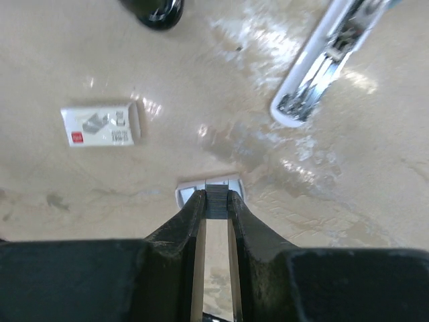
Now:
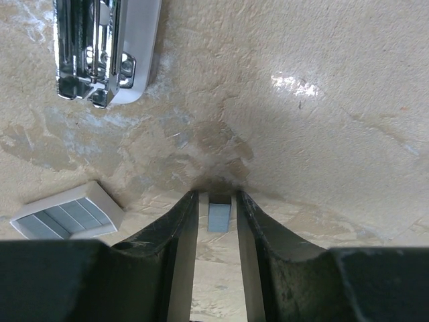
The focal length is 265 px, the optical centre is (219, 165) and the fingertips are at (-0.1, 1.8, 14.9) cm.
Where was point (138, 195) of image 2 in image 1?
[260, 190]
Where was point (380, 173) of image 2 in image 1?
[413, 200]
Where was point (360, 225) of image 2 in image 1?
[395, 240]
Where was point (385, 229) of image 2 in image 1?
[411, 245]
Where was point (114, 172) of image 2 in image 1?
[253, 170]
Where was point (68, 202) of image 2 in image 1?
[214, 185]
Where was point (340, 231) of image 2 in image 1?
[381, 243]
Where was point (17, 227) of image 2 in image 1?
[177, 195]
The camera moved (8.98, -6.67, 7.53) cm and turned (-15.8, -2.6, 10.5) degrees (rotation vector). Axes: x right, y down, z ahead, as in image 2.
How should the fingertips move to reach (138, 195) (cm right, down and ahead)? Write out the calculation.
Match in image 1: (260, 190)
Lens distortion: small
Corrected for the turn = (260, 190) rotated by (15.8, 2.6, -10.5) degrees = (270, 107)
Disparity in x = 270 - 138 = 132 px
Pixels from centre = 270 - 219 = 51 px
Depth = (focal length * move right - pixels from centre * move ahead) / disparity = (265 * 8.98 - 51 * 7.53) / 132 = (2379.7 - 384.03) / 132 = 1995.67 / 132 = 15.1 cm
Right of the camera = (x - centre x) * depth / focal length = (138 - 219) * 15.1 / 265 = -4.6 cm
Down from the camera = (y - centre y) * depth / focal length = (195 - 165) * 15.1 / 265 = 1.7 cm
Offset = (right, down, depth) - fingertips = (-4.6, 1.7, 15.1) - (-0.1, 1.8, 14.9) = (-4.5, -0.1, 0.2) cm
Would the fingertips close on that exact spot? maybe
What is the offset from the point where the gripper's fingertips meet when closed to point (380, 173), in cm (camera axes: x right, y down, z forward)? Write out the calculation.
Match in image 1: (413, 200)
Lens distortion: small
Corrected for the turn = (413, 200) rotated by (15.8, 2.6, -10.5) degrees = (433, 87)
Disparity in y = 87 - 173 = -86 px
Pixels from centre = 87 - 165 = -78 px
Depth = (focal length * move down - pixels from centre * move ahead) / disparity = (265 * (-6.67) - (-78) * 7.53) / (-86) = (-1767.55 - (-587.34)) / (-86) = -1180.21 / (-86) = 13.7 cm
Right of the camera = (x - centre x) * depth / focal length = (380 - 219) * 13.7 / 265 = 8.3 cm
Down from the camera = (y - centre y) * depth / focal length = (173 - 165) * 13.7 / 265 = 0.4 cm
Offset = (right, down, depth) - fingertips = (8.3, 0.4, 13.7) - (-0.1, 1.8, 14.9) = (8.4, -1.4, -1.2) cm
Would the fingertips close on that exact spot? no
